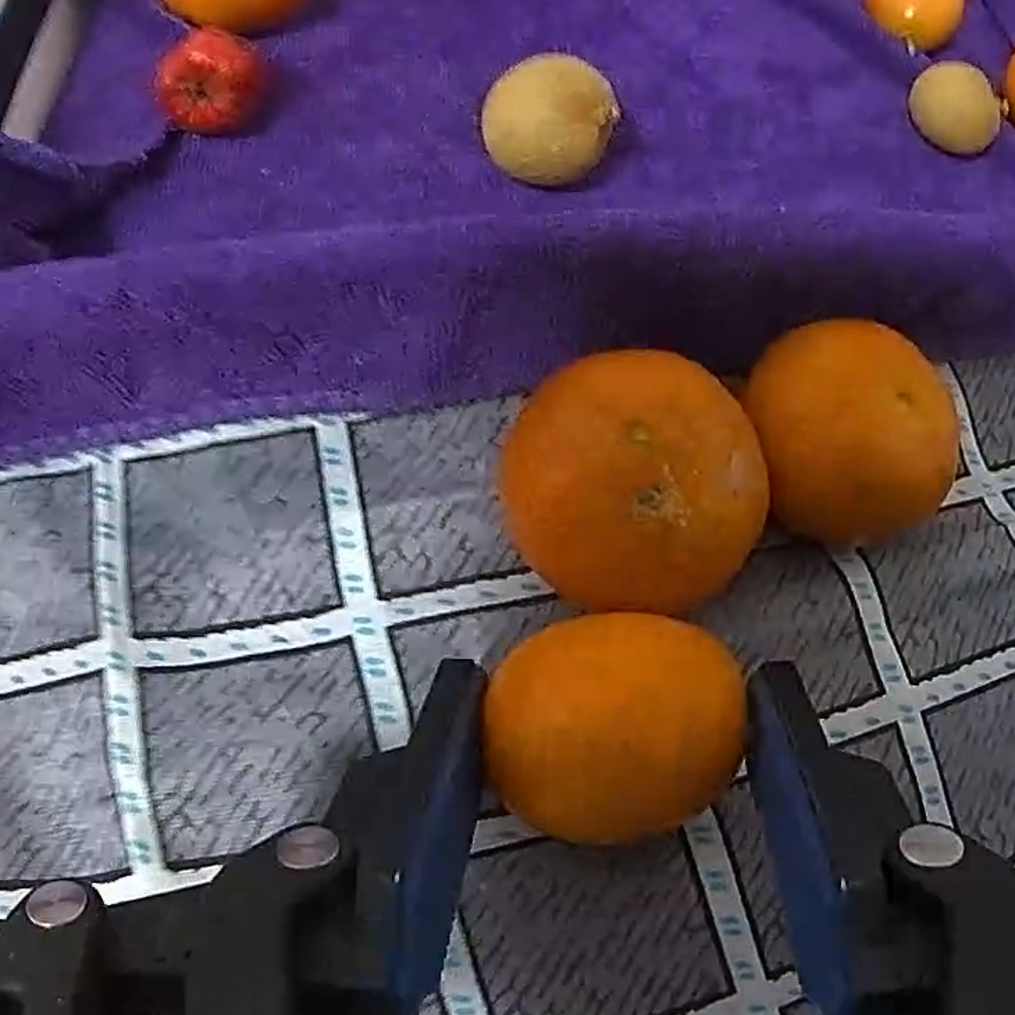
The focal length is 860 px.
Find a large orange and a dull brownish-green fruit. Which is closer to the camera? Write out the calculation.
Large orange: pixel (633, 484), depth ≈ 11.9 cm
Dull brownish-green fruit: pixel (548, 114), depth ≈ 15.6 cm
Compare the depths: 11.9 < 15.6
Answer: large orange
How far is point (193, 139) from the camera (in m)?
0.161
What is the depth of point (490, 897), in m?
0.113
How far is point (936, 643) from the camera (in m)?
0.147
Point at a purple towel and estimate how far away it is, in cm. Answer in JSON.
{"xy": [116, 277], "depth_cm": 10.8}
